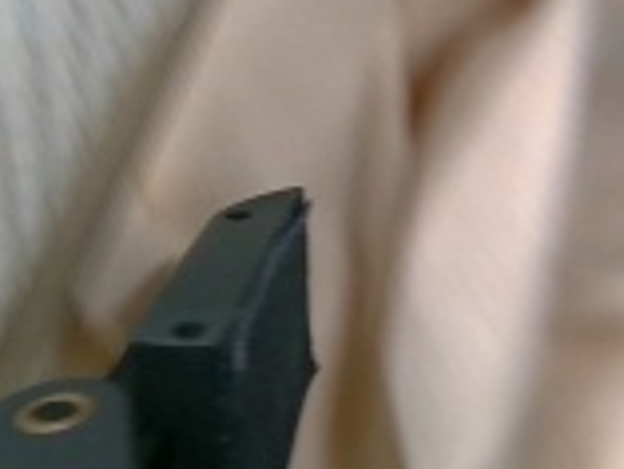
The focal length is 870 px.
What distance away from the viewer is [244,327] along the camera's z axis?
0.077 metres

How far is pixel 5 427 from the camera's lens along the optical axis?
7.0 centimetres

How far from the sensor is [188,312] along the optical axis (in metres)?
0.079

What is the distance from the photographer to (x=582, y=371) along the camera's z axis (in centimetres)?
16.9

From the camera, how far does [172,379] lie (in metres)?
0.074

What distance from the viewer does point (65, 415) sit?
0.236 feet

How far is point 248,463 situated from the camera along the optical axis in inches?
3.03
